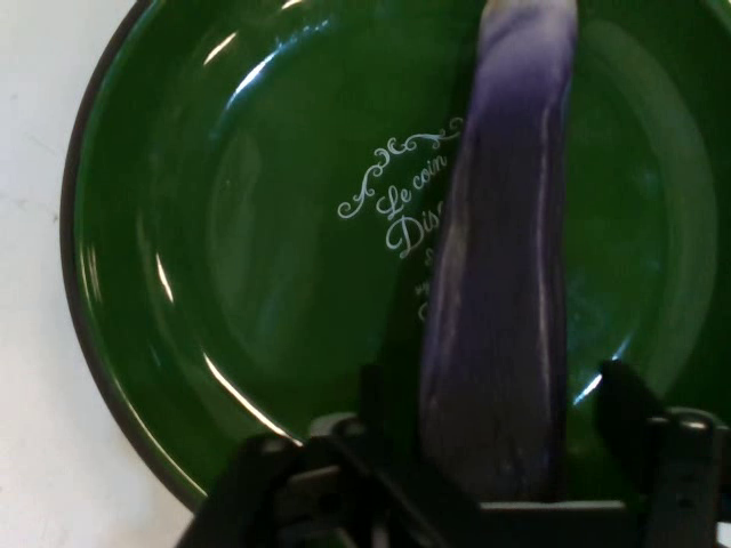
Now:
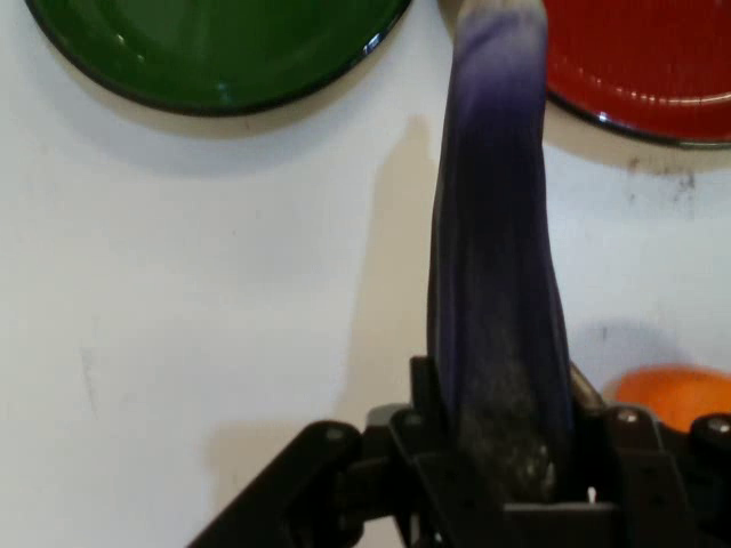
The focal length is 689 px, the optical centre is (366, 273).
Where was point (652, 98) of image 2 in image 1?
out of view
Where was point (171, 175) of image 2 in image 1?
out of view
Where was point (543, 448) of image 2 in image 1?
moved
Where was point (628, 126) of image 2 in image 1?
out of view
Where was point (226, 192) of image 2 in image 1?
out of view
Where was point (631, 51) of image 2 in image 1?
out of view
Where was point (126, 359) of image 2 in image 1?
out of view
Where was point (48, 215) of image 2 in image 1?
out of view
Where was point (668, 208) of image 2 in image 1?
out of view
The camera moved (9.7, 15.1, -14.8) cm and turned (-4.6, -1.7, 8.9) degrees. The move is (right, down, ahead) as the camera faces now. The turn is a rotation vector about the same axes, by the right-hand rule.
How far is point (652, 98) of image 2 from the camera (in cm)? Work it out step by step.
Match in image 1: out of view, so can't triangulate
Depth ≈ 34.9 cm
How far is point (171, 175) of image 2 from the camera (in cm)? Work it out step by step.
Match in image 1: out of view, so can't triangulate
Depth ≈ 37.4 cm
